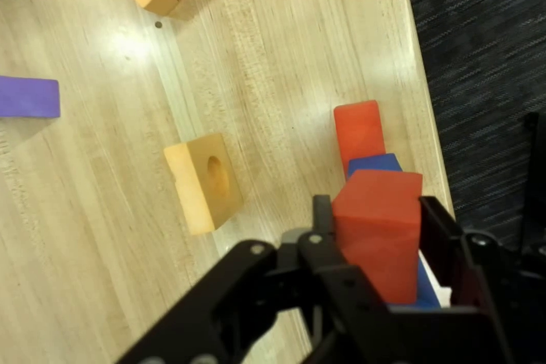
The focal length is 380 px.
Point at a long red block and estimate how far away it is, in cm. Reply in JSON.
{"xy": [359, 128], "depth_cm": 30.3}
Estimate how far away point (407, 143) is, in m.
0.340
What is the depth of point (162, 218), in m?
0.394
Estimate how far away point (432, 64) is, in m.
1.252
